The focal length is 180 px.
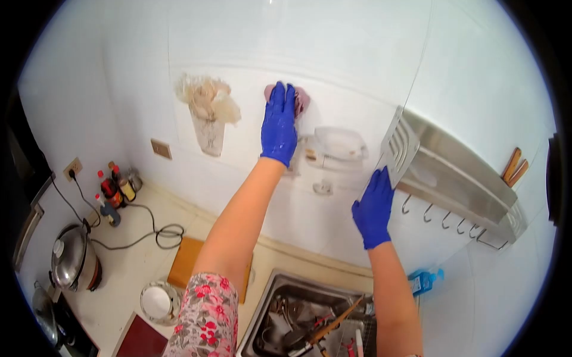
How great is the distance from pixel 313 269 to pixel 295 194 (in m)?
0.389

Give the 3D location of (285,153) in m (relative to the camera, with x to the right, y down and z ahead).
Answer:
(0.009, -0.052, 0.350)

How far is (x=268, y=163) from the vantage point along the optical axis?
340 mm

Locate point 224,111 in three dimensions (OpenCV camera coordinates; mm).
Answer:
(-142, -176, 427)

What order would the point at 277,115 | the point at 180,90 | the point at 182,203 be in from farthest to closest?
the point at 182,203 → the point at 180,90 → the point at 277,115

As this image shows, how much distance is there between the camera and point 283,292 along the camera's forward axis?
778 millimetres

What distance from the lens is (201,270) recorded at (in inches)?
9.63

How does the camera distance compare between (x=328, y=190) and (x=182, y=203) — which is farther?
(x=182, y=203)

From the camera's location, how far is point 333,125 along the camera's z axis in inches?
14.46

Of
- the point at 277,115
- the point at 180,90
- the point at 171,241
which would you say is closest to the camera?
the point at 277,115

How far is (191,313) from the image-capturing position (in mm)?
171

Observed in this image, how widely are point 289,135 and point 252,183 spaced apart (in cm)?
11.8

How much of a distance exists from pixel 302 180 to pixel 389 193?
23.2cm

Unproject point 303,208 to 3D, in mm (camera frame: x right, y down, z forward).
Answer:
(70, 88, 566)

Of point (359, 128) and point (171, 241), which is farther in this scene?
point (171, 241)

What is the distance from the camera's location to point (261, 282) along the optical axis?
64.4cm

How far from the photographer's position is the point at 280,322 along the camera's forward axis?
629mm

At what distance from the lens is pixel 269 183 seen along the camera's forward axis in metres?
0.323

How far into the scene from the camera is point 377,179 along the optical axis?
38.4 centimetres

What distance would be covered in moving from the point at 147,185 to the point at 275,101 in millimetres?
932

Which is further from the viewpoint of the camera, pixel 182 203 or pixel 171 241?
pixel 182 203

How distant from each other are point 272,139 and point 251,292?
1.904 ft

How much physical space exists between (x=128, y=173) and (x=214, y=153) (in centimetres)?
70.5
